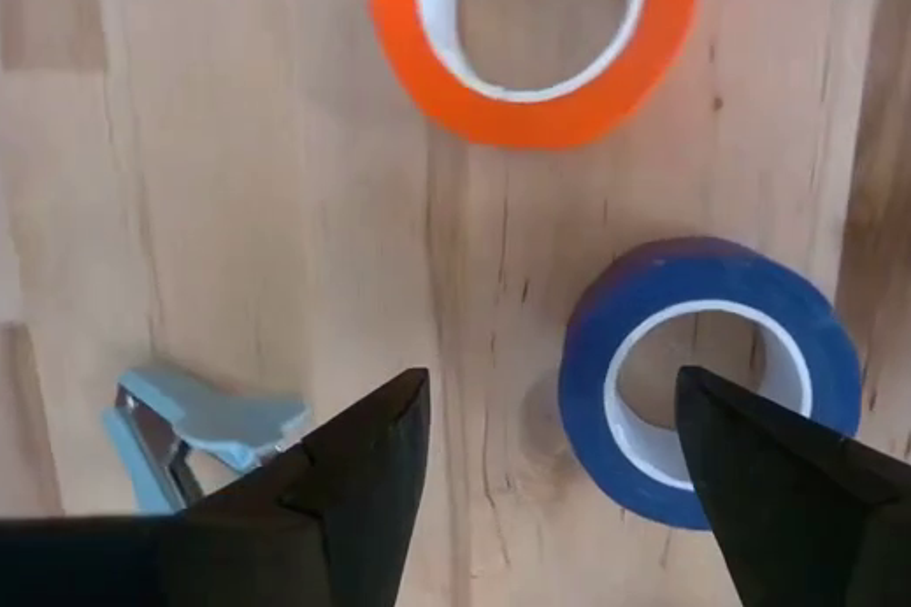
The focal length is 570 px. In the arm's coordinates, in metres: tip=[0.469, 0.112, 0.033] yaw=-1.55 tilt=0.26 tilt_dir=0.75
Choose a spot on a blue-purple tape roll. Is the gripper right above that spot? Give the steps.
Blue-purple tape roll: at (595, 365)
Going straight down, the gripper lands at: (566, 371)
Offset right in the image: about 0.006 m
Offset up in the image: about 0.001 m
Image right, in the arm's axes = (cos(yaw), sin(yaw)) = (cos(-1.55), sin(-1.55)) = (0.021, -1.000)
Image up, in the arm's axes = (-sin(yaw), cos(yaw)) = (1.000, 0.021)
Move = offset right * image right + offset up * image up = 0.006 * (0.021, -1.000) + 0.001 * (1.000, 0.021) = (0.001, -0.006) m
Goal = tip + move = (0.469, 0.112) + (0.001, -0.006) = (0.470, 0.106) m
Length of the move = sqrt(0.001^2 + (-0.006)^2) = 0.006 m
Lined up (within 0.02 m)? 0.006 < 0.02, so yes
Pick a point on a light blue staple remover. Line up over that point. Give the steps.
Light blue staple remover: at (199, 435)
Going straight down, the gripper lands at: (566, 371)
Offset right in the image: about -0.088 m
Offset up in the image: about -0.021 m
Image right, in the arm's axes = (cos(yaw), sin(yaw)) = (cos(-1.55), sin(-1.55)) = (0.021, -1.000)
Image up, in the arm's axes = (-sin(yaw), cos(yaw)) = (1.000, 0.021)
Move = offset right * image right + offset up * image up = -0.088 * (0.021, -1.000) + (-0.021) * (1.000, 0.021) = (-0.023, 0.088) m
Goal = tip + move = (0.469, 0.112) + (-0.023, 0.088) = (0.446, 0.200) m
Length of the move = sqrt((-0.023)^2 + 0.088^2) = 0.091 m
Lined up to begin with (within 0.02 m)? 0.091 >= 0.02, so no
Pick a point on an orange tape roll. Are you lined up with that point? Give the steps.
Orange tape roll: at (532, 55)
Going straight down, the gripper lands at: (566, 371)
Offset right in the image: about -0.011 m
Offset up in the image: about 0.068 m
Image right, in the arm's axes = (cos(yaw), sin(yaw)) = (cos(-1.55), sin(-1.55)) = (0.021, -1.000)
Image up, in the arm's axes = (-sin(yaw), cos(yaw)) = (1.000, 0.021)
Move = offset right * image right + offset up * image up = -0.011 * (0.021, -1.000) + 0.068 * (1.000, 0.021) = (0.068, 0.012) m
Goal = tip + move = (0.469, 0.112) + (0.068, 0.012) = (0.537, 0.124) m
Length of the move = sqrt(0.068^2 + 0.012^2) = 0.069 m
Lined up (within 0.02 m)? 0.069 >= 0.02, so no
